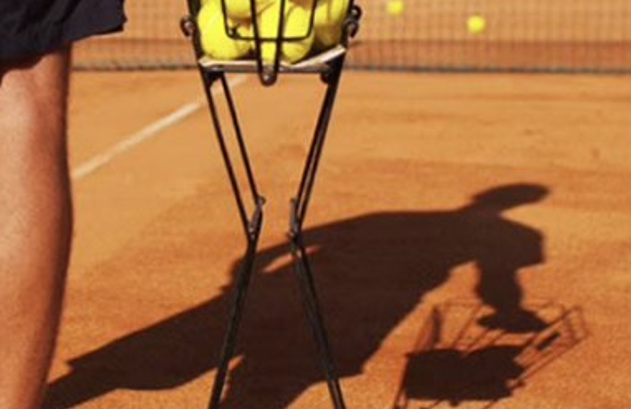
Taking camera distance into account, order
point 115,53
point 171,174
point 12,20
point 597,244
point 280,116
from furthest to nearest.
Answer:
point 115,53, point 280,116, point 171,174, point 597,244, point 12,20

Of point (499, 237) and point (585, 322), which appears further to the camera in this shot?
point (499, 237)

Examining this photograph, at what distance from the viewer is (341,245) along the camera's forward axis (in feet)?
18.3

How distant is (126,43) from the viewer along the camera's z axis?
38.2ft

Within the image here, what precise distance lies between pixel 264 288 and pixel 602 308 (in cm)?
87

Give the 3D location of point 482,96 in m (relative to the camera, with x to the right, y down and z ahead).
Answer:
(0.76, -0.49, 8.78)

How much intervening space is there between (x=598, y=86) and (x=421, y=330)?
15.5 feet

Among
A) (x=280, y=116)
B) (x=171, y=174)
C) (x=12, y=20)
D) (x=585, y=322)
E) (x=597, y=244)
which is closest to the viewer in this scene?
(x=12, y=20)

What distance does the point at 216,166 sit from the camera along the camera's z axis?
270 inches

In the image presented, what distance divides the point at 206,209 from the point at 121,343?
1.61 m

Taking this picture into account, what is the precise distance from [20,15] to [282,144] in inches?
175

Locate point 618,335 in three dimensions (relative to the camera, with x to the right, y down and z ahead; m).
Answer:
(0.72, 0.31, 4.63)

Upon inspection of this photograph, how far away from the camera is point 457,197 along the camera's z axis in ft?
20.5

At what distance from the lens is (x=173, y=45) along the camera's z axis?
37.5 feet

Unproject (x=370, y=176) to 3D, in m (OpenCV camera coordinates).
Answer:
(0.19, -0.10, 6.65)

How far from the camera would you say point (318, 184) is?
6.49 metres

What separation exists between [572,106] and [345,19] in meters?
5.53

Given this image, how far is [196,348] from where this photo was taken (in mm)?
4484

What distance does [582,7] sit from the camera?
1428 centimetres

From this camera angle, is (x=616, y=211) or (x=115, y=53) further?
(x=115, y=53)

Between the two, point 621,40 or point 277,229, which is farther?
point 621,40

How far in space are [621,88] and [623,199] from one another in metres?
2.85

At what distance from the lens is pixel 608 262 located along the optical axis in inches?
213
